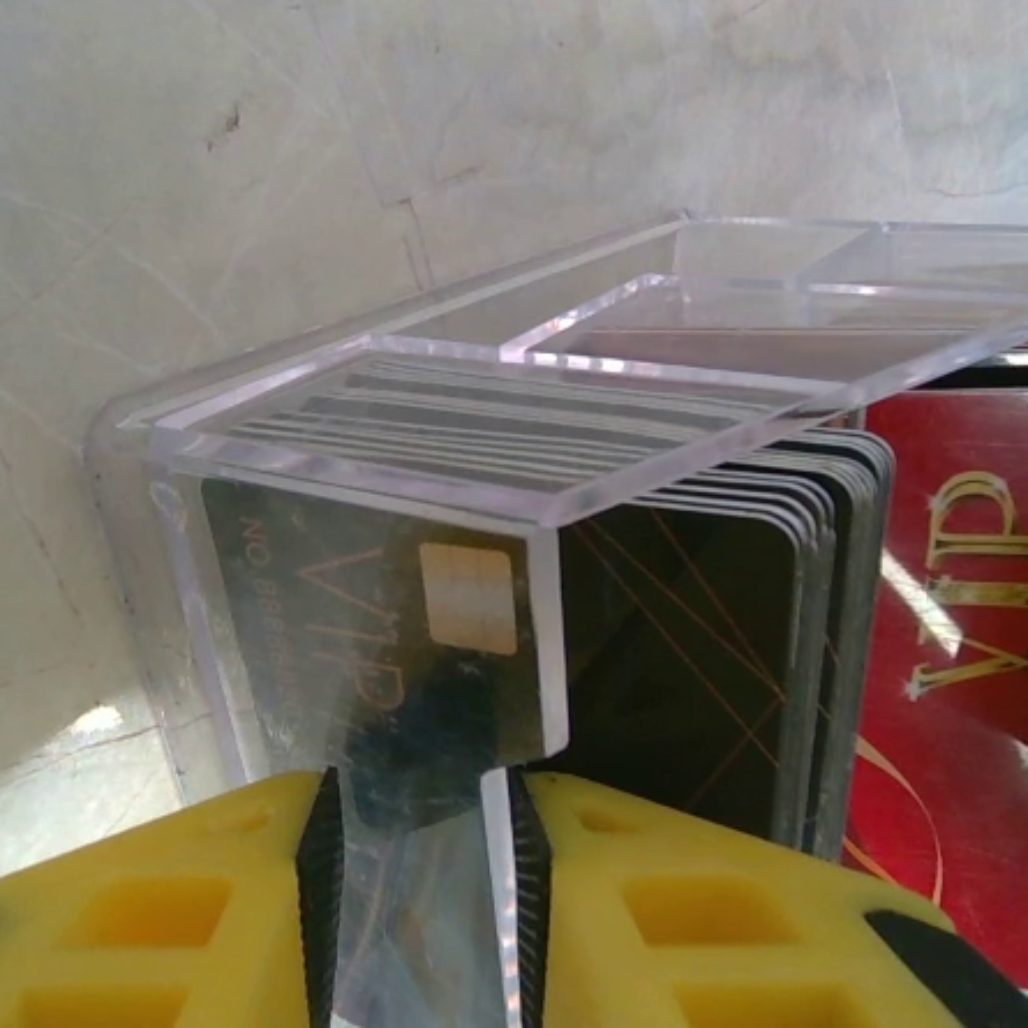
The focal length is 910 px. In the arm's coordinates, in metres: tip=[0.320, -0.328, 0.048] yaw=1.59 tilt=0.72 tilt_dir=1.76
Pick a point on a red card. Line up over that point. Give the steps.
Red card: at (1022, 611)
Spot straight below the gripper: (424, 819)
Error right in the picture ≈ 0.050 m
Error up in the picture ≈ 0.019 m
Picture right, in the arm's axes = (cos(yaw), sin(yaw)) = (cos(1.59), sin(1.59)) = (-0.019, 1.000)
Picture up, in the arm's axes = (-sin(yaw), cos(yaw)) = (-1.000, -0.019)
Move = error right * picture right + error up * picture up = 0.050 * (-0.019, 1.000) + 0.019 * (-1.000, -0.019) = (-0.020, 0.050) m
New position = tip + move = (0.320, -0.328) + (-0.020, 0.050) = (0.300, -0.278) m
Distance to move = sqrt((-0.020)^2 + 0.050^2) = 0.054 m
Lined up to begin with (within 0.02 m)? 0.054 >= 0.02, so no
